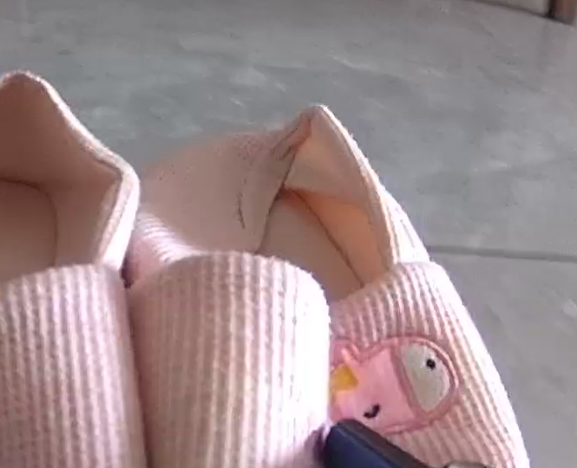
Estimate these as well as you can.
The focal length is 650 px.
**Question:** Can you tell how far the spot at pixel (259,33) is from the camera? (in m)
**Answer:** Its depth is about 0.56 m.

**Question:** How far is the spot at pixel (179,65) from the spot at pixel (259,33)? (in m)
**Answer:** Close to 0.11 m.

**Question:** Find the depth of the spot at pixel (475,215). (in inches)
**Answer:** 14 in or so.

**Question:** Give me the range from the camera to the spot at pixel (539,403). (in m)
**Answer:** The spot at pixel (539,403) sits about 0.24 m away.

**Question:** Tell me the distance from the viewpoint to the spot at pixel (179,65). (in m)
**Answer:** The spot at pixel (179,65) sits about 0.48 m away.

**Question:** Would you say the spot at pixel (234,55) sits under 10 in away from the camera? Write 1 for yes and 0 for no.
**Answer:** 0

